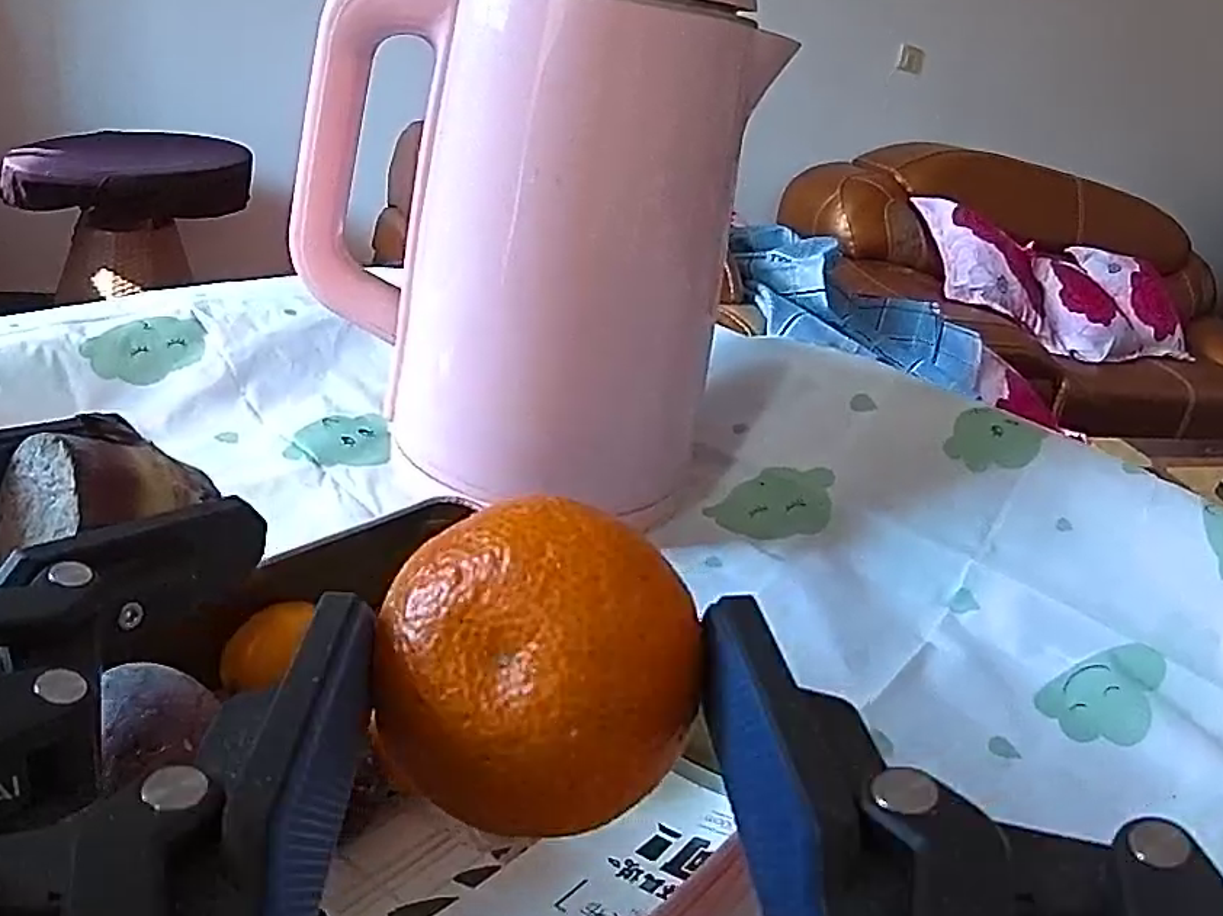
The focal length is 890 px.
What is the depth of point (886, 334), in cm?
149.3
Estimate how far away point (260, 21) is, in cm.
216.1
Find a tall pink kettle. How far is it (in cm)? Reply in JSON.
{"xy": [549, 314], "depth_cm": 33.9}
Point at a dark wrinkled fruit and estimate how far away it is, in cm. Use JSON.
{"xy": [154, 707], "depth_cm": 18.2}
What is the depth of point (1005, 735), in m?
0.273
